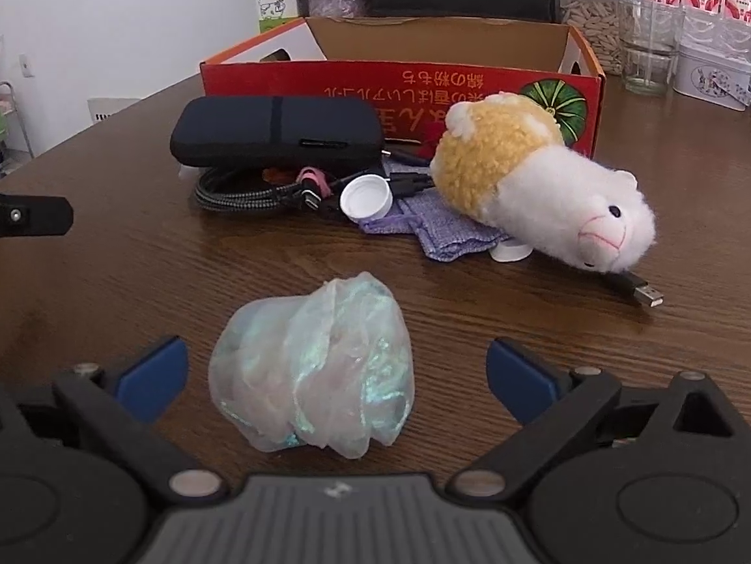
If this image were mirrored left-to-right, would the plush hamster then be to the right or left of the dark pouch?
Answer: left
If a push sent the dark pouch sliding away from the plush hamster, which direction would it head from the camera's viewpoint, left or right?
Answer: left
